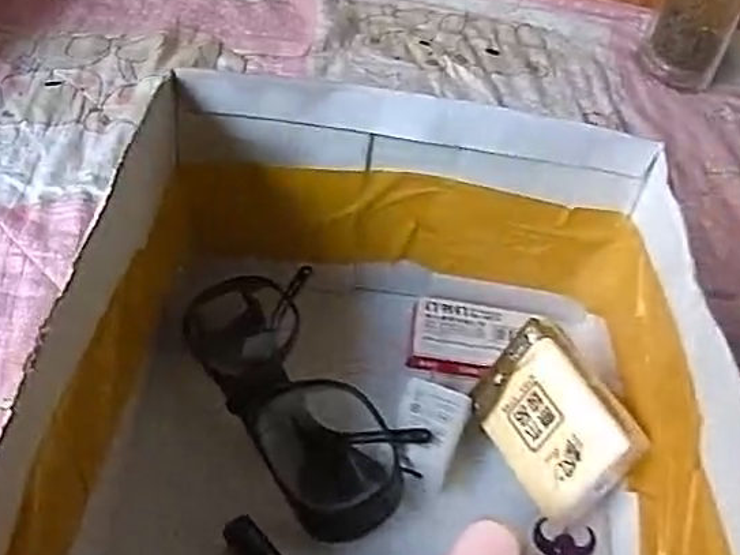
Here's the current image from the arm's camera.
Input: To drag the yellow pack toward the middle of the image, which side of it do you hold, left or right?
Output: Left.
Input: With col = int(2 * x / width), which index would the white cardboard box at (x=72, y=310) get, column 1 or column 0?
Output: Column 0.
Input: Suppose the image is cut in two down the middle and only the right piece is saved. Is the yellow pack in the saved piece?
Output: Yes.
